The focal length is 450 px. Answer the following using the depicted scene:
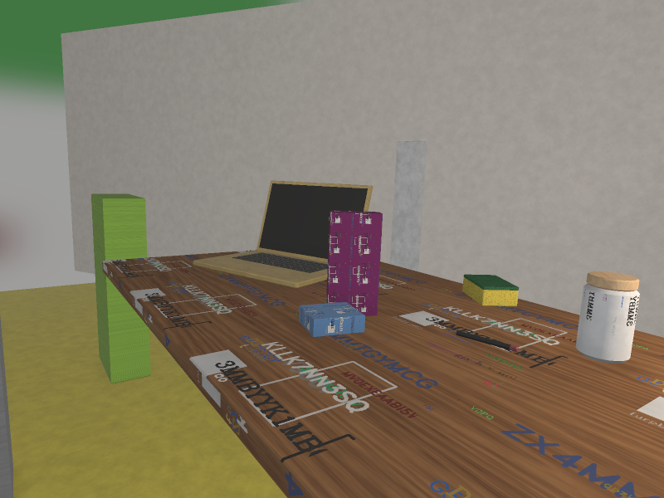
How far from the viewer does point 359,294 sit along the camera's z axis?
0.774 meters

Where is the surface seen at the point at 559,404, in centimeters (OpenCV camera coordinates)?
(24.9, 17.0, 49.3)

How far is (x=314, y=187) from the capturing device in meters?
1.245

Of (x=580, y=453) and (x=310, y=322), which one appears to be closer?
(x=580, y=453)

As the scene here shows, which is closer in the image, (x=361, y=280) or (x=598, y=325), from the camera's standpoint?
(x=598, y=325)

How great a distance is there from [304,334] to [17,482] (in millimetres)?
1664

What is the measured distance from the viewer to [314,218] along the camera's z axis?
1226 millimetres

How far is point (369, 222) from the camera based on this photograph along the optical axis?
29.70 inches

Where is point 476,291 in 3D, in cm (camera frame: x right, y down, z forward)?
(28.6, 8.5, 89.6)

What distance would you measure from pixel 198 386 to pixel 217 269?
55.8 centimetres

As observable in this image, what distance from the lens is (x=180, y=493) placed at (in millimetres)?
1644

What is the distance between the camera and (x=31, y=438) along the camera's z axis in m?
1.939

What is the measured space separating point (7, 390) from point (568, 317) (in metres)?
2.674

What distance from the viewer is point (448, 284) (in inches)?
40.88

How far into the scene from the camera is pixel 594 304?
0.611 meters

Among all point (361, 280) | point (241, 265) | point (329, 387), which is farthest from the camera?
point (241, 265)

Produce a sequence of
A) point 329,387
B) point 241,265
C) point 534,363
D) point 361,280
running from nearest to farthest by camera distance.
point 329,387 < point 534,363 < point 361,280 < point 241,265

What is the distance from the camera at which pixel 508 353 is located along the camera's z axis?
63.6cm

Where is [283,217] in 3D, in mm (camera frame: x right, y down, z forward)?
(-139, -89, 1289)

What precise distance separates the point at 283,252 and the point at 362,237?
1.787 feet

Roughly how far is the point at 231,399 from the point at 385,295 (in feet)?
1.618

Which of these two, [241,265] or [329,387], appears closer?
[329,387]

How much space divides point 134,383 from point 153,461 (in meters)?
0.756
